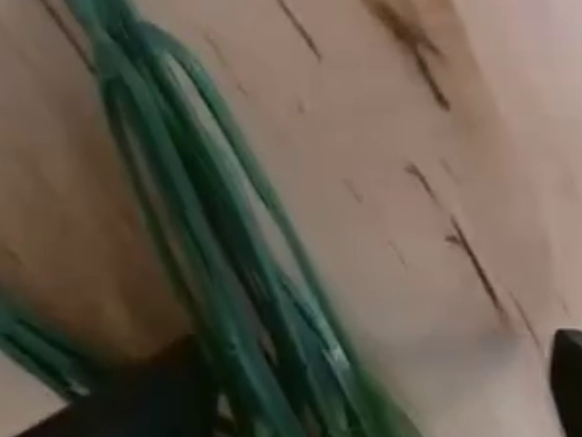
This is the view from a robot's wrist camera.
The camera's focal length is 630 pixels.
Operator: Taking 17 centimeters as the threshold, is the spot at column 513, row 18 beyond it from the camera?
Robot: no
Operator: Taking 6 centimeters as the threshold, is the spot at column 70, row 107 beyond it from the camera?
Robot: yes
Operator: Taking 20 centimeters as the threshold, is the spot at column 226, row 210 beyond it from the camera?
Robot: no
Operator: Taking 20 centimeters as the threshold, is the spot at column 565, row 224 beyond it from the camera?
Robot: no
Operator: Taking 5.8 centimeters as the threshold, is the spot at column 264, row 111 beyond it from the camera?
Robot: yes
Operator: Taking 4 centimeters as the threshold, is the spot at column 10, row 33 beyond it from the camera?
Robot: yes
